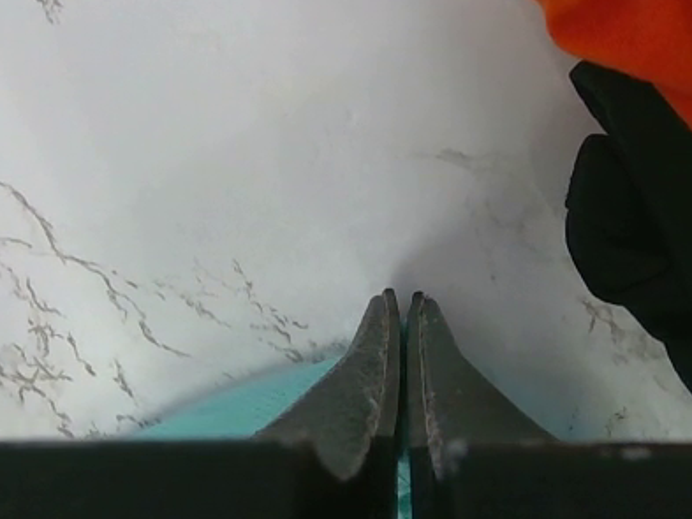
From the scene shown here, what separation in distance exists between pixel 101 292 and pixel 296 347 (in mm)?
54

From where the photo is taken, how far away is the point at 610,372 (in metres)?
0.141

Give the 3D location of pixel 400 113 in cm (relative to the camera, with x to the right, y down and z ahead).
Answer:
(1.2, -3.1, 14.6)

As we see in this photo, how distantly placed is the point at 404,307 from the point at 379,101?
4.6cm

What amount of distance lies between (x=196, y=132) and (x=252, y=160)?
1.6 cm

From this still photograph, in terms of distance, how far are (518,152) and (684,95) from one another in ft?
0.174

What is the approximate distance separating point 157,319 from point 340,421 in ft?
0.341

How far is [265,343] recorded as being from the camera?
0.554 feet

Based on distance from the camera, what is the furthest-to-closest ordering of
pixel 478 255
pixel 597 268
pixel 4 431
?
pixel 4 431 → pixel 478 255 → pixel 597 268

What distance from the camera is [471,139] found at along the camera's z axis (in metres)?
0.142

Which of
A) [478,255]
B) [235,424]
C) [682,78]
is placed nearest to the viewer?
[682,78]

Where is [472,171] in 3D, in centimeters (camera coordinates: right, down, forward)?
(2.7, -1.9, 14.3)

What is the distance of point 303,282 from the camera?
16.2cm

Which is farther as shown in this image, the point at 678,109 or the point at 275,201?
the point at 275,201

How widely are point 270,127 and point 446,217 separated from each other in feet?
0.148

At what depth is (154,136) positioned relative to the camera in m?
0.168

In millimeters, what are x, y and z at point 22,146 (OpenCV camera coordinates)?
(-82, -29, 182)

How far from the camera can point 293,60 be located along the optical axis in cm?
15.2

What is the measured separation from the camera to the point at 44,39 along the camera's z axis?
6.82 inches

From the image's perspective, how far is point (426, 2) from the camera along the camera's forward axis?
13.9 centimetres

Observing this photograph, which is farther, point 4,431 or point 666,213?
point 4,431

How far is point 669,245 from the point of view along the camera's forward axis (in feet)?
0.321

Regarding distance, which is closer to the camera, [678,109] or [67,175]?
[678,109]
